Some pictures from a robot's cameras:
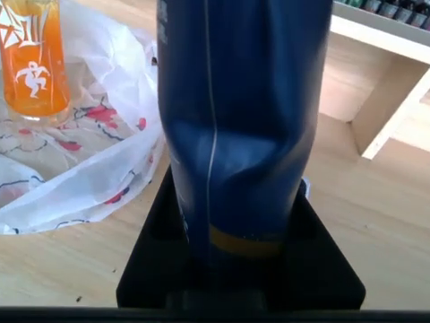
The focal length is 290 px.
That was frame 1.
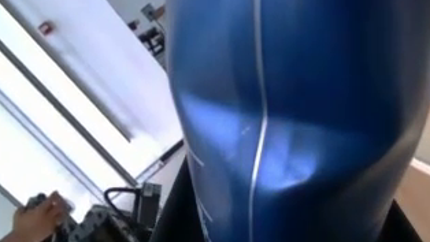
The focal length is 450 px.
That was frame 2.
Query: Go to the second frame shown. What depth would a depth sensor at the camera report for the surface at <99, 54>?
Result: 3697 millimeters.
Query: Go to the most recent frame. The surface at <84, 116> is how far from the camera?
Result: 3686 millimeters.
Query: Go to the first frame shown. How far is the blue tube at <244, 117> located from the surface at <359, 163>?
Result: 474 millimeters.
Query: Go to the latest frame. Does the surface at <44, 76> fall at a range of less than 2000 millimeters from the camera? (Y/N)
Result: N.
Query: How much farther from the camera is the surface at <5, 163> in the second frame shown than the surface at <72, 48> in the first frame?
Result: 3143 millimeters.
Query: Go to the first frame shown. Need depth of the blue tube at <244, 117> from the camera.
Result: 53 millimeters.
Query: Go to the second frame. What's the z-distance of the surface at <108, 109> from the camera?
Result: 3748 millimeters.
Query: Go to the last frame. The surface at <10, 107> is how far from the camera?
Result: 3558 millimeters.
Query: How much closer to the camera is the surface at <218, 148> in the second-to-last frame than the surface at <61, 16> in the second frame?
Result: 3533 millimeters.
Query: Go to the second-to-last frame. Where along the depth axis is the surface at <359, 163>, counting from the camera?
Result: 472 millimeters.
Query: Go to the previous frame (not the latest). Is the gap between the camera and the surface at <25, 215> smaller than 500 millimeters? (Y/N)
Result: Y.
